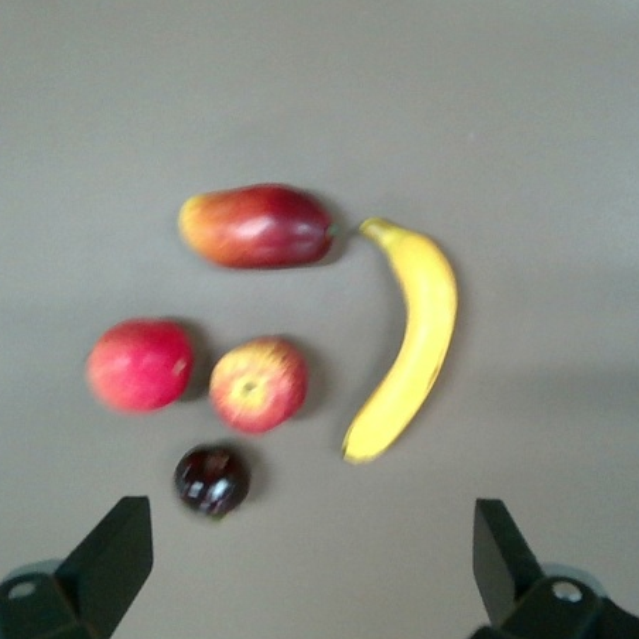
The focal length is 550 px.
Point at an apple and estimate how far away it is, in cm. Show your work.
Position in the image: (139, 364)
Endpoints: (86, 365), (191, 365)
Size in the image = 191 - 86 = 105 px
Physical size ≈ 7.9 cm
Depth = focal length · physical size / size in the image = 550 · 7.9 / 105 = 41.4 cm
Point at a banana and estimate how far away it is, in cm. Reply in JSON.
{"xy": [421, 270], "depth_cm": 40.1}
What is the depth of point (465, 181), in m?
0.43
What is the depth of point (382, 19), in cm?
42.3
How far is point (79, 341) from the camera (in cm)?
49.6
